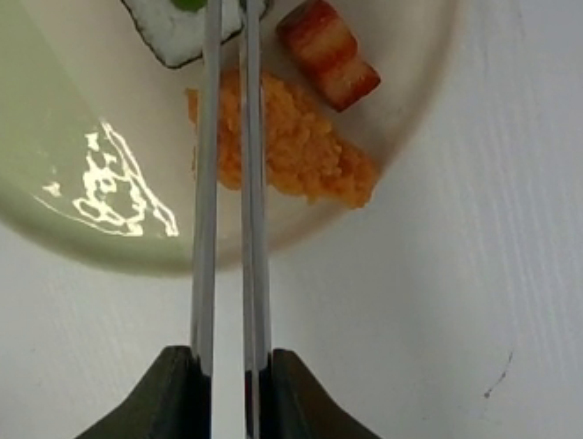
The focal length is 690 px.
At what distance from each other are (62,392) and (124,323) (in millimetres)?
47

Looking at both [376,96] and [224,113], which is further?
[376,96]

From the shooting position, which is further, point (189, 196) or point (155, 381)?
point (189, 196)

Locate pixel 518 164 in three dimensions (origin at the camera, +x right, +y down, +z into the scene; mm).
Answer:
(83, -20, 264)

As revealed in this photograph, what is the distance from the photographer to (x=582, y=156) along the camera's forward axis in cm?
26.3

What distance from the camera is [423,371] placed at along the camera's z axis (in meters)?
0.29

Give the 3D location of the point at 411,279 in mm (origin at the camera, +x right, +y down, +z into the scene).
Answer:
(47, 24, 278)

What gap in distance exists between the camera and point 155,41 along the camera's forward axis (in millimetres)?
223

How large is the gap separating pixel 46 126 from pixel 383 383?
0.562 ft

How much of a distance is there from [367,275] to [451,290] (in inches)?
1.34

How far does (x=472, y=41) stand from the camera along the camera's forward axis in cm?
25.1

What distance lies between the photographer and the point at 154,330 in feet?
0.94

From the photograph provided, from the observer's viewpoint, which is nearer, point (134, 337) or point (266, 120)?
point (266, 120)

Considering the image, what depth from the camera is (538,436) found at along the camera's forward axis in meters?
0.30

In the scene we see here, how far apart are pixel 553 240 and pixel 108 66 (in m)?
0.18

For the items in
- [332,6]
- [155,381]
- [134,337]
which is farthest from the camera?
[134,337]

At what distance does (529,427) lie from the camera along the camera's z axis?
0.976ft

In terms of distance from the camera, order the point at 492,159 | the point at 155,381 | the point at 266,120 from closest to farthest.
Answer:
the point at 155,381 → the point at 266,120 → the point at 492,159

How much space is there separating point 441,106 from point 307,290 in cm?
8.7

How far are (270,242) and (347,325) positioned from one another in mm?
51

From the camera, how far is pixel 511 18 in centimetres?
24.9

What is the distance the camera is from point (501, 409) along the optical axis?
0.969ft

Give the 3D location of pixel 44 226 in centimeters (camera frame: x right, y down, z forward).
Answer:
(-9.7, 0.3, 26.5)
